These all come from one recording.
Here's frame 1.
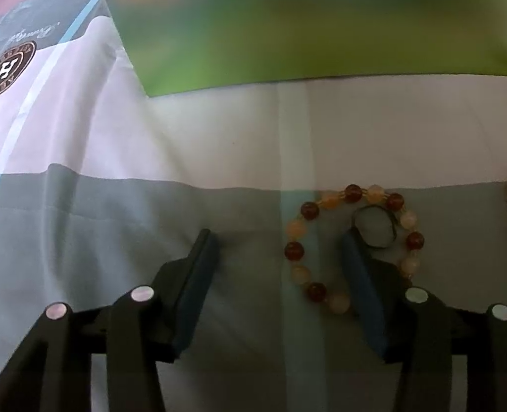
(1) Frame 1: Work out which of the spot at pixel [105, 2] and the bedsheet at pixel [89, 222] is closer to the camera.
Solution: spot at pixel [105, 2]
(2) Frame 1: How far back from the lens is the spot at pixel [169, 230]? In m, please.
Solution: 0.127
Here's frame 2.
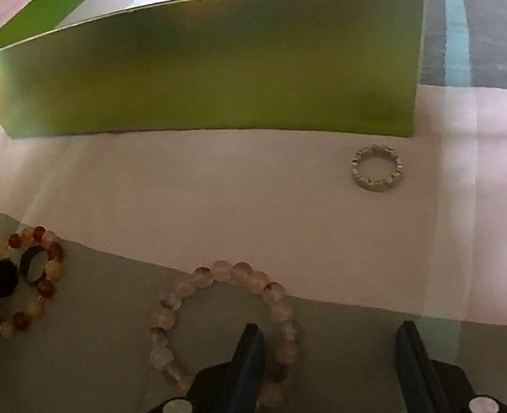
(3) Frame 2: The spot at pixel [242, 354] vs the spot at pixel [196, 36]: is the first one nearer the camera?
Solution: yes
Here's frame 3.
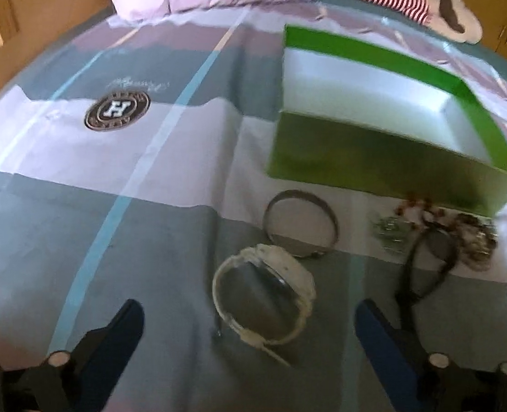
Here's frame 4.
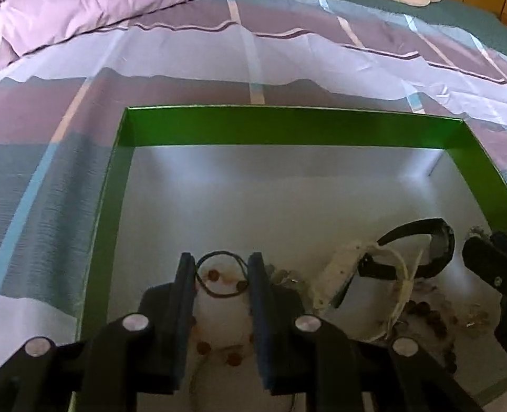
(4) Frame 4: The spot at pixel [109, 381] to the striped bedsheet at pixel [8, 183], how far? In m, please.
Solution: 0.257
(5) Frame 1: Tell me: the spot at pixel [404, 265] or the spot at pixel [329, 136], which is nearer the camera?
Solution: spot at pixel [404, 265]
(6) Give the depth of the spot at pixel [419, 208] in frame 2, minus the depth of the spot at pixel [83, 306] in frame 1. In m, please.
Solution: 0.030
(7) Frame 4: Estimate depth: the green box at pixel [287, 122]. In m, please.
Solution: 0.214
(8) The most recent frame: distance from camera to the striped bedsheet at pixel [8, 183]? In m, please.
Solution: 0.225
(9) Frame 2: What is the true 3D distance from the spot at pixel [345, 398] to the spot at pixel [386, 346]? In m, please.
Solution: 0.022
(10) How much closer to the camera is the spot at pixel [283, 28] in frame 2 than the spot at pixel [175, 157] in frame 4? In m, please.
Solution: 0.088
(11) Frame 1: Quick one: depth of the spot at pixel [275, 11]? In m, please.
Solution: 0.112
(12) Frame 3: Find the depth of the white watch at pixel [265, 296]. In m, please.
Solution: 0.183
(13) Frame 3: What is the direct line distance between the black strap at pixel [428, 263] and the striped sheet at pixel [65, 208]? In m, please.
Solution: 0.320
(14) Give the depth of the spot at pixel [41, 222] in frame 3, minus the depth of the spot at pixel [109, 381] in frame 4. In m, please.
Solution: 0.142
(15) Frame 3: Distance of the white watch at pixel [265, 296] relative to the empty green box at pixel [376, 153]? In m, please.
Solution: 0.136
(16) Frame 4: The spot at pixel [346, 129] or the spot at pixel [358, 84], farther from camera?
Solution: spot at pixel [358, 84]
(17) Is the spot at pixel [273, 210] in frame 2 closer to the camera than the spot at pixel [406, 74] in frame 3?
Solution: yes
